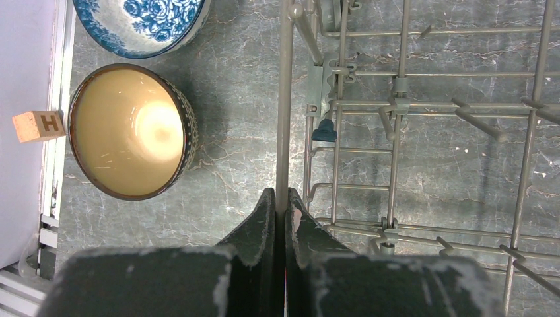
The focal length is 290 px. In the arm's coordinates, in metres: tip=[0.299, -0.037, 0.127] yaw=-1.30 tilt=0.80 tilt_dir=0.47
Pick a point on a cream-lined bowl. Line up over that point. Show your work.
Cream-lined bowl: at (133, 131)
Going straight down, the gripper lands at: (307, 166)
Gap right in the picture ≈ -0.167 m
Gap up in the picture ≈ 0.033 m
Picture right, in the arm's axes = (cos(yaw), sin(yaw)) = (cos(-1.30), sin(-1.30)) = (0.267, -0.964)
Picture up, in the arm's axes = (-sin(yaw), cos(yaw)) = (0.964, 0.267)
Move = gap right * picture right + gap up * picture up = -0.167 * (0.267, -0.964) + 0.033 * (0.964, 0.267) = (-0.013, 0.170) m
Goal = tip + move = (0.299, -0.037) + (-0.013, 0.170) = (0.286, 0.133) m
Distance to move = sqrt((-0.013)^2 + 0.170^2) = 0.170 m
Already lined up (within 0.02 m)? 0.170 >= 0.02, so no
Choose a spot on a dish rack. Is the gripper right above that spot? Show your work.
Dish rack: at (321, 18)
Going straight down, the gripper lands at: (307, 166)
Gap right in the picture ≈ 0.014 m
Gap up in the picture ≈ 0.125 m
Picture right, in the arm's axes = (cos(yaw), sin(yaw)) = (cos(-1.30), sin(-1.30)) = (0.267, -0.964)
Picture up, in the arm's axes = (-sin(yaw), cos(yaw)) = (0.964, 0.267)
Move = gap right * picture right + gap up * picture up = 0.014 * (0.267, -0.964) + 0.125 * (0.964, 0.267) = (0.124, 0.020) m
Goal = tip + move = (0.299, -0.037) + (0.124, 0.020) = (0.423, -0.017) m
Distance to move = sqrt(0.124^2 + 0.020^2) = 0.126 m
Lined up (within 0.02 m)? 0.126 >= 0.02, so no
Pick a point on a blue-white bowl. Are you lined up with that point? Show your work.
Blue-white bowl: at (140, 29)
Going straight down, the gripper lands at: (307, 166)
Gap right in the picture ≈ -0.151 m
Gap up in the picture ≈ 0.127 m
Picture right, in the arm's axes = (cos(yaw), sin(yaw)) = (cos(-1.30), sin(-1.30)) = (0.267, -0.964)
Picture up, in the arm's axes = (-sin(yaw), cos(yaw)) = (0.964, 0.267)
Move = gap right * picture right + gap up * picture up = -0.151 * (0.267, -0.964) + 0.127 * (0.964, 0.267) = (0.082, 0.179) m
Goal = tip + move = (0.299, -0.037) + (0.082, 0.179) = (0.381, 0.142) m
Distance to move = sqrt(0.082^2 + 0.179^2) = 0.197 m
Lined up (within 0.02 m)? 0.197 >= 0.02, so no
